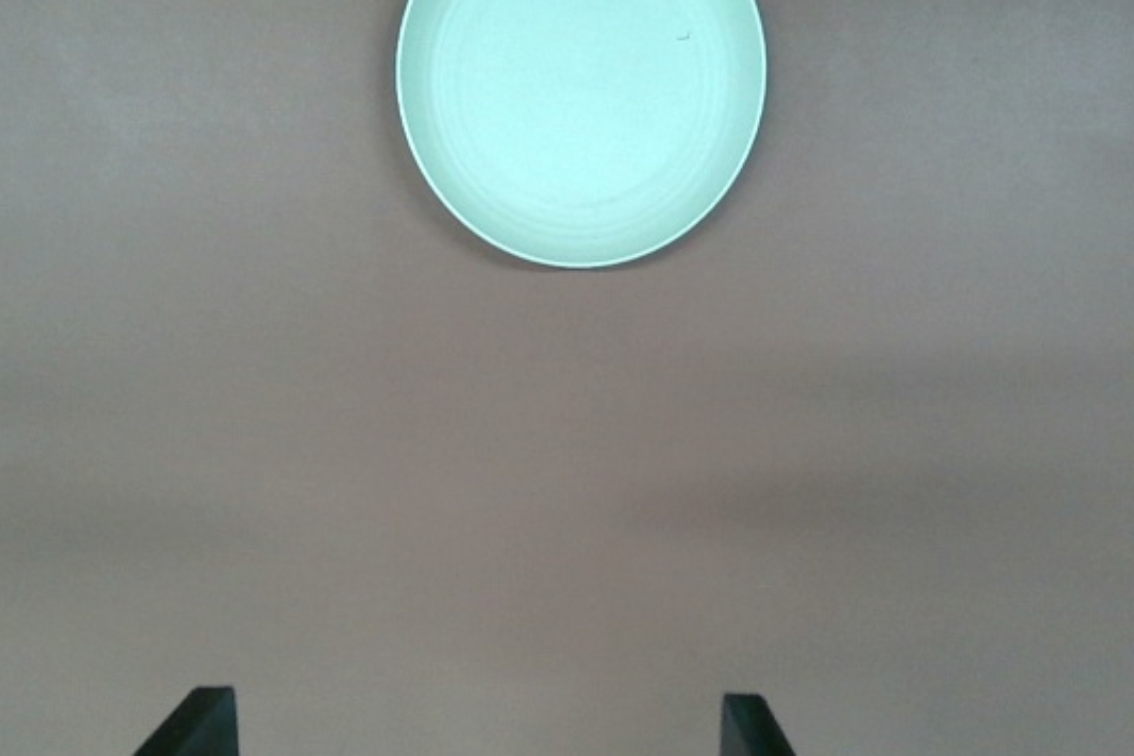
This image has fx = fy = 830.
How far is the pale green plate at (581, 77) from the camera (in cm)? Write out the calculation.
True span ≈ 22.5 cm
Opposite edges: (396, 83), (766, 83)
Apparent span = 766 − 396 = 370 px
Depth = focal length × true span / apparent span = 830 × 22.5 / 370 = 50.5 cm
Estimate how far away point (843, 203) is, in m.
0.54
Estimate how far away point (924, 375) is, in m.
0.57
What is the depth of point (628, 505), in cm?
58.9
